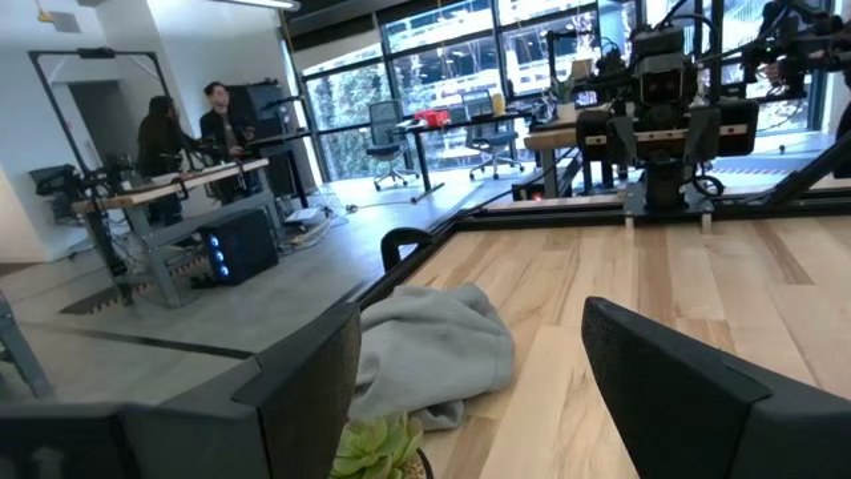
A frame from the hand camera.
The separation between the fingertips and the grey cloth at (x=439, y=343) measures 28.5 cm.
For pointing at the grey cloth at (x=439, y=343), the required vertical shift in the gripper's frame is down.
